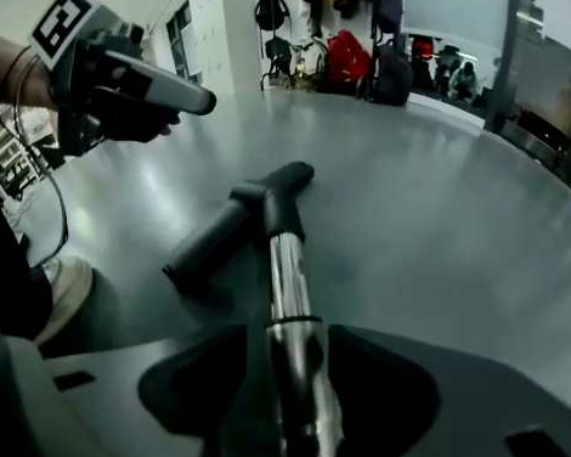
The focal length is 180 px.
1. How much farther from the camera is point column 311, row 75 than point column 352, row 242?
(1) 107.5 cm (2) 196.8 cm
(1) 107.5 cm
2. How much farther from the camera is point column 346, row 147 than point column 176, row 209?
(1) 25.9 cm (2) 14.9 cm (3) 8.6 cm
(2) 14.9 cm
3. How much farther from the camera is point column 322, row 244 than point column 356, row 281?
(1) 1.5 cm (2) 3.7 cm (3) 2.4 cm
(2) 3.7 cm
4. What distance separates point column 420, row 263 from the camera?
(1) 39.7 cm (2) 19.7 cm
(2) 19.7 cm
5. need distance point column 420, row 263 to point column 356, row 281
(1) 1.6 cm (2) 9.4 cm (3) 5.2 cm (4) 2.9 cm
(2) 9.4 cm
